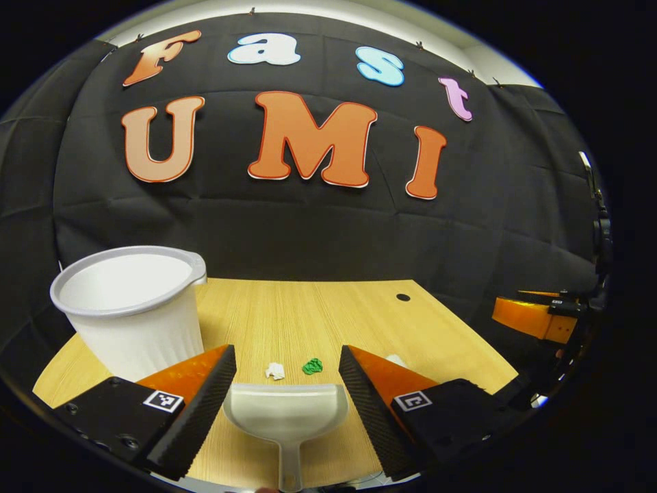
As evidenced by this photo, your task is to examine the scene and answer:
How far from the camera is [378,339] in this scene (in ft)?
1.650

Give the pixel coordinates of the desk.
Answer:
[291,315]

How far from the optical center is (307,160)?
0.626 metres

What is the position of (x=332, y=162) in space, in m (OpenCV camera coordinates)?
(0.024, -0.300, 0.649)

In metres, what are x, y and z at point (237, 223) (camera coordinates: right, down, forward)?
(-0.291, -0.086, 0.655)

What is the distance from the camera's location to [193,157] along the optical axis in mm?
536

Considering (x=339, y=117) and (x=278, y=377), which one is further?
(x=339, y=117)

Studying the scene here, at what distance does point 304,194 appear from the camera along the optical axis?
0.685 metres

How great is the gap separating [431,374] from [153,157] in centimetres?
103.1

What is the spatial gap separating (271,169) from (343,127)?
28.6 cm

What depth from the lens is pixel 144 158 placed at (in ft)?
1.531

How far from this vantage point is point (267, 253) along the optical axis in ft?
2.347

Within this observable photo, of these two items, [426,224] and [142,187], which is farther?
[426,224]

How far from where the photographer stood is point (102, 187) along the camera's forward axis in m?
0.439

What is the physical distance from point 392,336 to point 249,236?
55.5 centimetres

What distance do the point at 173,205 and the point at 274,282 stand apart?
0.470 metres

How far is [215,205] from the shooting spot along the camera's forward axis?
2.025 ft

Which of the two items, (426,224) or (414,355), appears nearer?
(414,355)
